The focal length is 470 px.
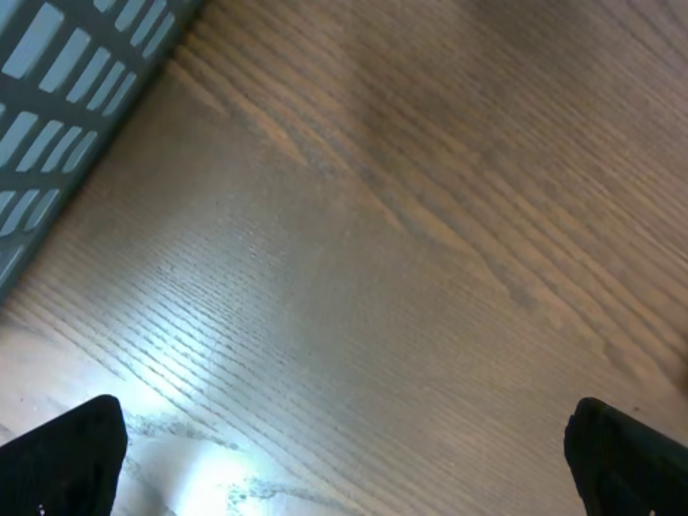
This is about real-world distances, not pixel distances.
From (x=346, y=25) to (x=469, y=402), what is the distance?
0.263 m

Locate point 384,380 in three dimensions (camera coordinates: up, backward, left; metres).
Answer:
(-0.083, -0.316, -0.028)

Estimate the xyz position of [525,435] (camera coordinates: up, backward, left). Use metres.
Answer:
(-0.125, -0.328, -0.128)

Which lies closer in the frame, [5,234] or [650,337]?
[5,234]

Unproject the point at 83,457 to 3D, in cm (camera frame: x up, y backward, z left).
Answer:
(-3.5, -8.1, 4.6)

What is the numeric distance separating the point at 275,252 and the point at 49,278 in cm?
14.3

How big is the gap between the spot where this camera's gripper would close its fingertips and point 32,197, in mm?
203

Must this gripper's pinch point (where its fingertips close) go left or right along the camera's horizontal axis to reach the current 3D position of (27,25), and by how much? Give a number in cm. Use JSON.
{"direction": "left", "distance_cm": 9.6}

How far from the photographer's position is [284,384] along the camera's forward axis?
1.017ft

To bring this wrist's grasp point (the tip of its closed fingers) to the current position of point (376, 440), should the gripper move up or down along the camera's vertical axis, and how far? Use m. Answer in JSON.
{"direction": "down", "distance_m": 0.092}

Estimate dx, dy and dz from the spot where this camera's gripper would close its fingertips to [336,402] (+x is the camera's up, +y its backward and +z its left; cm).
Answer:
(-6.3, -21.9, 0.4)

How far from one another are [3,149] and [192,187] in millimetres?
127

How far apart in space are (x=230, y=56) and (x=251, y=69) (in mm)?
15

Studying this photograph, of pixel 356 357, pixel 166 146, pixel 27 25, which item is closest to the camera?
pixel 27 25

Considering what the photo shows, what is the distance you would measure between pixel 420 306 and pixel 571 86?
0.177 meters

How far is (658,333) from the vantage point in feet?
1.083

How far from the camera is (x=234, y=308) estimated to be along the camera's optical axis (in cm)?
30.2

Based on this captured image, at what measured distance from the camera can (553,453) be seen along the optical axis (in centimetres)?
33.2

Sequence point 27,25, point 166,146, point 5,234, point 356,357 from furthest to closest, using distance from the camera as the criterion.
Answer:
1. point 356,357
2. point 166,146
3. point 5,234
4. point 27,25

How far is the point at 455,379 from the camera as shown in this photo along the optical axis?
1.049 feet

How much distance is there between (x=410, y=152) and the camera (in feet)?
0.994

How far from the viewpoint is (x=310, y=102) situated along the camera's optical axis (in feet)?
0.967

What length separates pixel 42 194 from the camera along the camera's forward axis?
22.8 centimetres

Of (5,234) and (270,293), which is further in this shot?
(270,293)

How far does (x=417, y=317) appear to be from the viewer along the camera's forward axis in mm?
313

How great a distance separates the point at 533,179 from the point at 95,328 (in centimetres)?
30.3
